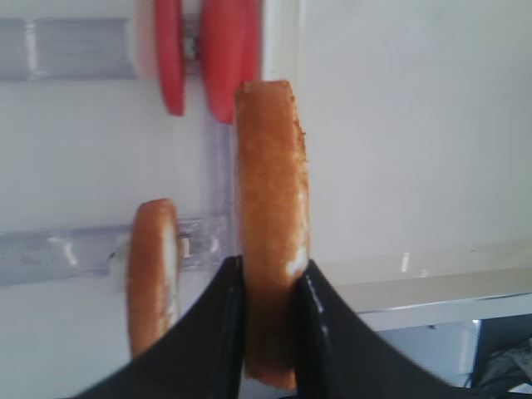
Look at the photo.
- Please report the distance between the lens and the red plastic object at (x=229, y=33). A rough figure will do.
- 184 millimetres, roughly.
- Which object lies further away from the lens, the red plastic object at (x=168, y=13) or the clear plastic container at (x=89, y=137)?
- The more distant is the clear plastic container.
